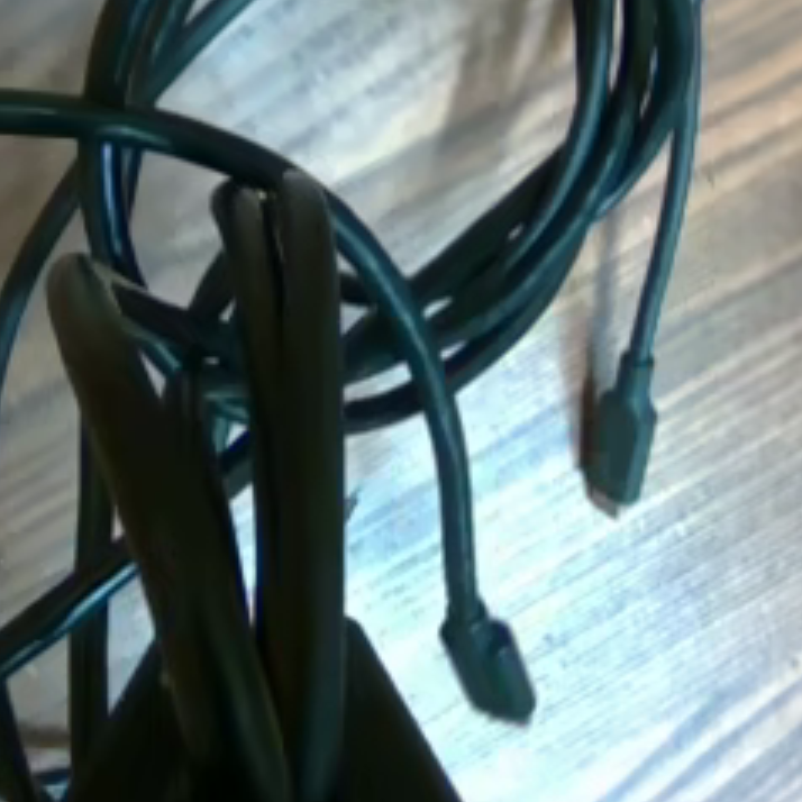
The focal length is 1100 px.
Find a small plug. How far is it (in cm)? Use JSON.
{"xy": [625, 416], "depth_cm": 23.5}
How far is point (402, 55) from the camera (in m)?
0.206
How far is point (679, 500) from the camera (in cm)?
24.4
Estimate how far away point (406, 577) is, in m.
0.235
